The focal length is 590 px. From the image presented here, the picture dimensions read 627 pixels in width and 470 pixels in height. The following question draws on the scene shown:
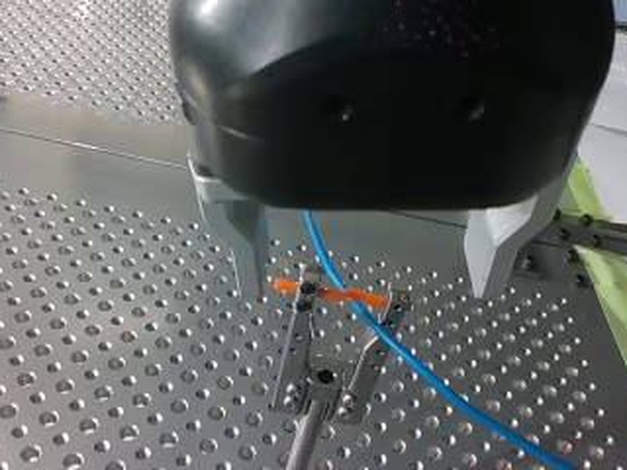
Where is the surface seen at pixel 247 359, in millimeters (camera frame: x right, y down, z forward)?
(-39, 73, 348)

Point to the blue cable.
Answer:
[420,367]

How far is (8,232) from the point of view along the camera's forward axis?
1.292 feet

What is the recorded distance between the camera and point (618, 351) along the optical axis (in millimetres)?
412

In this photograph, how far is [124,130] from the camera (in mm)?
511

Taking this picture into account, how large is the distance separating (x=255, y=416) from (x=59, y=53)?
44.2 cm

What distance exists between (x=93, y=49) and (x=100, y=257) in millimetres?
309

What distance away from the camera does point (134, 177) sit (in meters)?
0.463

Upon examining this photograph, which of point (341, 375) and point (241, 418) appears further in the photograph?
point (241, 418)

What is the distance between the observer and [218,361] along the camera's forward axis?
34.4 centimetres

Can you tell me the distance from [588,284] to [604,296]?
0.049 feet

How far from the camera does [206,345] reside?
35.0 cm

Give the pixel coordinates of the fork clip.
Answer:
(298, 343)

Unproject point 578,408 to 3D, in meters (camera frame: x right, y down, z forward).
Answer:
(0.165, 0.108, 0.366)

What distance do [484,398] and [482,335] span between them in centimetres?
5.7

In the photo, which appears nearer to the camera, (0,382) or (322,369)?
(322,369)

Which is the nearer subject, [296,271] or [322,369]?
[322,369]

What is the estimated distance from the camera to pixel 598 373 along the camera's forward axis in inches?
15.43

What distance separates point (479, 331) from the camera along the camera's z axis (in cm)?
40.5
